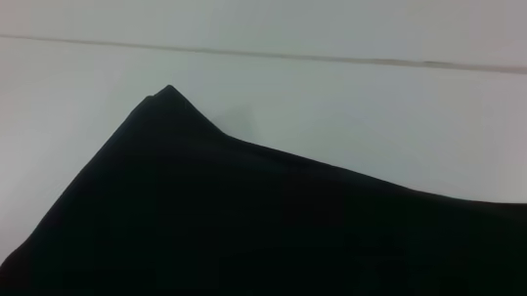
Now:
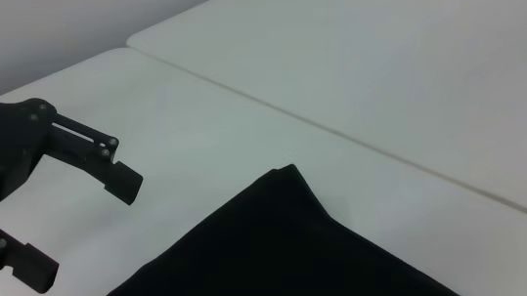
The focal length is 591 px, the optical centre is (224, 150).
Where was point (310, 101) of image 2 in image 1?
[170, 25]
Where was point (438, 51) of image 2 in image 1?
out of view
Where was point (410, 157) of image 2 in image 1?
[290, 48]
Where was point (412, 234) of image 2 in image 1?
[314, 128]
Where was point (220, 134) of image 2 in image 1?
[81, 91]
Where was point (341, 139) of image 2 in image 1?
[213, 53]
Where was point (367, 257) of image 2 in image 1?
[273, 168]
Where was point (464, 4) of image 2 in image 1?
out of view
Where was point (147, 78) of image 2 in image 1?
out of view
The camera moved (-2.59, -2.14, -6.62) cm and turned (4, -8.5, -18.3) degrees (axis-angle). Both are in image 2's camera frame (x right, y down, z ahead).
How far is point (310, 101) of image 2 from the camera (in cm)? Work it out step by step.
Match in image 1: (170, 25)
Lens distortion: small
With the camera's turn undone = (170, 25) rotated by (-4, 8.5, 18.3) degrees = (292, 70)
Disparity in y = 70 - 101 = -31 px
Pixels from centre = 70 - 150 = -80 px
Depth = (focal length × move down - pixels from centre × move ahead) / disparity = (591 × (-2.14) - (-80) × (-6.62)) / (-31) = (-1264.74 - 529.6) / (-31) = -1794.34 / (-31) = 57.9 cm
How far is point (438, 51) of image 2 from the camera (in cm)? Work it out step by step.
Match in image 1: out of view, so can't triangulate
Depth ≈ 61.7 cm
